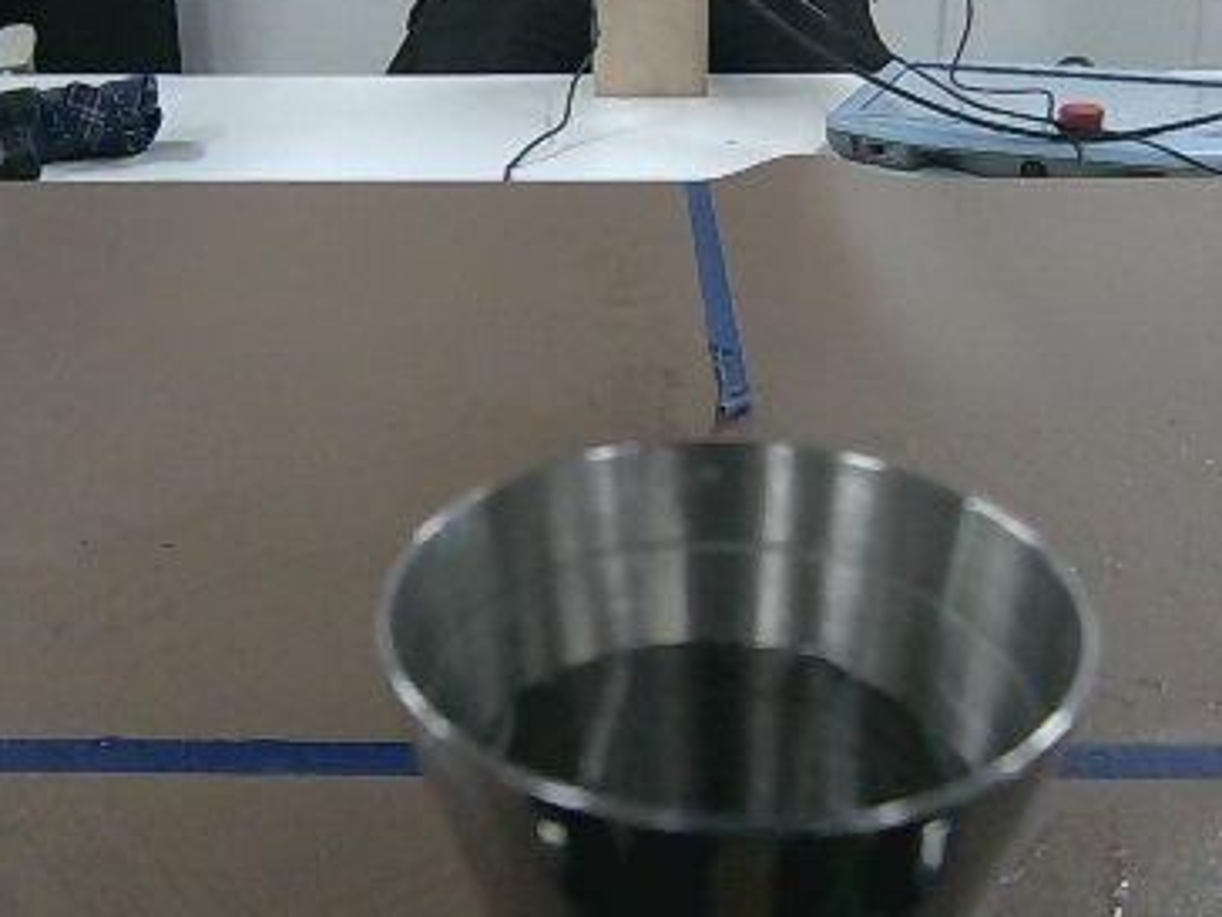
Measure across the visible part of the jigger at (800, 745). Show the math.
Real size ≈ 7.8 cm
Opposite edges: (417, 745), (1059, 745)
Size in the image = 1059 - 417 = 642 px
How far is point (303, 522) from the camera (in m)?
0.394
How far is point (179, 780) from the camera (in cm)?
29.8
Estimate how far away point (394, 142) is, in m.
1.151
